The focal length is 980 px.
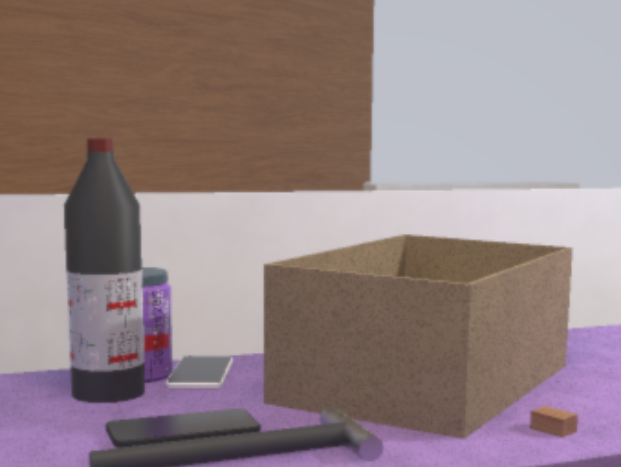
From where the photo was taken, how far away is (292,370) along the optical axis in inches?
45.38

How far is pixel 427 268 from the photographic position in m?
1.46

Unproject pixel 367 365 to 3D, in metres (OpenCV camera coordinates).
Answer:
(0.064, 0.149, 1.099)

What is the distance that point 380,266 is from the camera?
55.39 inches

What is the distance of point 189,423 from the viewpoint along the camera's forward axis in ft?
3.52

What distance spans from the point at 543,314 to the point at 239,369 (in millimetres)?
417

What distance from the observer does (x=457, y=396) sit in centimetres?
104.5

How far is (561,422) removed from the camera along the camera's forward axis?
3.441 ft

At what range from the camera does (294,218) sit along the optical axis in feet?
5.67

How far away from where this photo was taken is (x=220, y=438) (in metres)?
0.97

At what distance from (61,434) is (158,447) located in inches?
6.55

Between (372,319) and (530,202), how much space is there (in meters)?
0.89

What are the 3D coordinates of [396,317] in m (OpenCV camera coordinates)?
(0.095, 0.093, 1.075)

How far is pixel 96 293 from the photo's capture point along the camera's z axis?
1.16m

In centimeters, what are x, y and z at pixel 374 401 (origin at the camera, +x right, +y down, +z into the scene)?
(7.3, 19.1, 109.9)
